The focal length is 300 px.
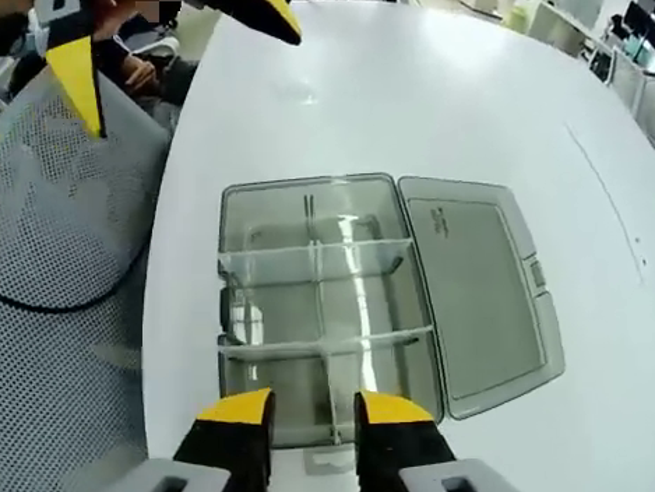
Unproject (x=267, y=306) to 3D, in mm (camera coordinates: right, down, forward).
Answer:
(-41, 42, 199)

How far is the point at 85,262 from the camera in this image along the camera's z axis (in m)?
0.184

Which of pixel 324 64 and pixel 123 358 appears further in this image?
pixel 324 64

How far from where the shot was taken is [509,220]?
0.219 metres

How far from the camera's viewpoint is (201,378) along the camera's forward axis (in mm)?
174

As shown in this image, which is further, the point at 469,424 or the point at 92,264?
the point at 92,264

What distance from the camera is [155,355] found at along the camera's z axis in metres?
0.177

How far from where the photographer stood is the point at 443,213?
21.2 centimetres

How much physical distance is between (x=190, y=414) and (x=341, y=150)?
0.255 meters

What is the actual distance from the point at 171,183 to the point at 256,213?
10.9 cm

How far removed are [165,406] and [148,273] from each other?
10.6 cm

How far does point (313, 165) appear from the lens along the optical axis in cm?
26.0

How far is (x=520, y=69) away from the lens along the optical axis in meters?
0.423

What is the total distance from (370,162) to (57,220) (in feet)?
0.920

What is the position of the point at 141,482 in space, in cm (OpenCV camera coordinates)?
(-4.3, 5.7, 4.3)

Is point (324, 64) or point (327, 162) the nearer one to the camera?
point (327, 162)

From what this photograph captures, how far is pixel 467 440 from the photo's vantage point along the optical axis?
15.9cm

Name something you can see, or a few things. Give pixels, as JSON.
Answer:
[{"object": "clear plastic box", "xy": [327, 299]}, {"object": "clear divider", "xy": [323, 341]}]
